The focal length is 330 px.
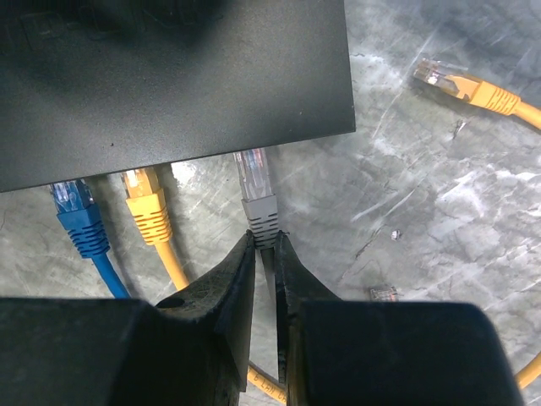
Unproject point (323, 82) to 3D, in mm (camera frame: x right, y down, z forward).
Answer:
(16, -41, 115)

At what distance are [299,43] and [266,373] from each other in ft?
0.323

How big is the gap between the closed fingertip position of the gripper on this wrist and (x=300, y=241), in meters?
0.019

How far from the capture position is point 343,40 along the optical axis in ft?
0.366

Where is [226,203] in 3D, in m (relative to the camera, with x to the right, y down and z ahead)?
(-0.023, 0.001, 0.152)

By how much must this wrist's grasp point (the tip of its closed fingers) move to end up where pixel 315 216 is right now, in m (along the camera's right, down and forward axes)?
(0.023, -0.012, 0.006)

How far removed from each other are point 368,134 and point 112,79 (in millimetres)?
102

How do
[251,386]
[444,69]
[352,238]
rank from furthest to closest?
[352,238] → [444,69] → [251,386]

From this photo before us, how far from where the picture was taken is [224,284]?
0.289ft

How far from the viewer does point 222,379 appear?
67 millimetres

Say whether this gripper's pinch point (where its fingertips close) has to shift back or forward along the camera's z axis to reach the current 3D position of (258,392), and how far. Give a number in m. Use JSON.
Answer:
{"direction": "forward", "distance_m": 0.033}

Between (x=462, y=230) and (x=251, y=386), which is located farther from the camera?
(x=462, y=230)

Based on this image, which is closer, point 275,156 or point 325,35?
point 325,35

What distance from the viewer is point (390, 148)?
14.8 centimetres

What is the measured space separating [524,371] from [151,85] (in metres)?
0.220

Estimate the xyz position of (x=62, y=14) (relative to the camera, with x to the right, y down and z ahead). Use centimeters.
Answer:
(-6.9, -6.0, 10.6)

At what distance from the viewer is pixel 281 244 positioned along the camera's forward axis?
12.8 cm

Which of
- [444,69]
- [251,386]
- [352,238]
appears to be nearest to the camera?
[251,386]

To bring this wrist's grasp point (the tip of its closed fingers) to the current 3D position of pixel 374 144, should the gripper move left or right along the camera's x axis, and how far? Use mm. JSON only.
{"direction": "right", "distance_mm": 49}

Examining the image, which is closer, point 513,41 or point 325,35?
point 325,35

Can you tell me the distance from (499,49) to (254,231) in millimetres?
128

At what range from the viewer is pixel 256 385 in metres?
0.108

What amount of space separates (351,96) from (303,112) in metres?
0.018

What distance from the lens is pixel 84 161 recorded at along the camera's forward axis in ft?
0.392

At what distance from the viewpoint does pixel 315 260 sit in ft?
0.529

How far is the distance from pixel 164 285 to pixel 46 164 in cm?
7.5

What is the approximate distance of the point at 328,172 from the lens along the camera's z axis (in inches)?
5.89
